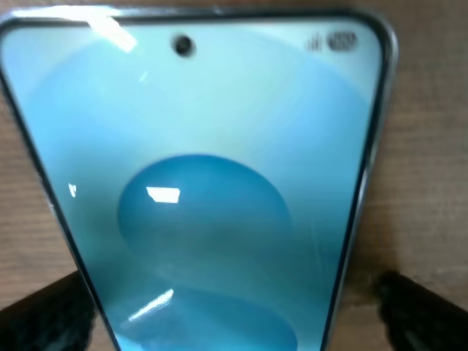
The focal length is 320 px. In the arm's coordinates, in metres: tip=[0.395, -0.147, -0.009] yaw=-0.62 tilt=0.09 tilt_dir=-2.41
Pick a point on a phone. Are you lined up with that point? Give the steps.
Phone: pixel (199, 112)
Going straight down, the gripper lands at: (241, 288)
Gap right in the picture ≈ -0.008 m
Gap up in the picture ≈ 0.057 m
Picture right, in the arm's axes = (cos(yaw), sin(yaw)) = (cos(-0.62), sin(-0.62)) = (0.814, -0.581)
Picture up, in the arm's axes = (-sin(yaw), cos(yaw)) = (0.581, 0.814)
Move = gap right × picture right + gap up × picture up = -0.008 × (0.814, -0.581) + 0.057 × (0.581, 0.814) = (0.027, 0.051) m
Goal = tip + move = (0.395, -0.147) + (0.027, 0.051) = (0.422, -0.096) m
Length of the move = √(0.027² + 0.051²) = 0.058 m
Lined up (within 0.02 m)? 0.058 ≥ 0.02, so no
